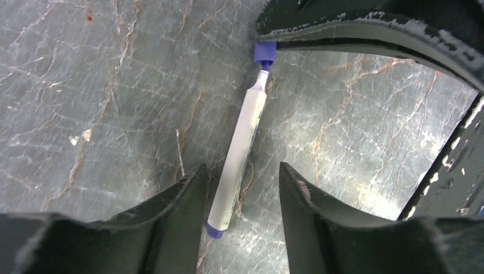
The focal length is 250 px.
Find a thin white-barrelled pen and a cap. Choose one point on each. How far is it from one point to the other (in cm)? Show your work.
Thin white-barrelled pen: at (240, 142), depth ≈ 15.3 cm
Cap: at (265, 52), depth ≈ 14.3 cm
Offset in the image plane ≈ 5.5 cm
Depth offset = 15.3 - 14.3 = 1.0 cm
Straight-line distance = sqrt(offset in the image plane^2 + depth offset^2) = sqrt(5.5^2 + 1.0^2) = 5.6 cm
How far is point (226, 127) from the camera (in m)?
0.155
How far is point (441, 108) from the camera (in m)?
0.192
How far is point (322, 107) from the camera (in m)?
0.169
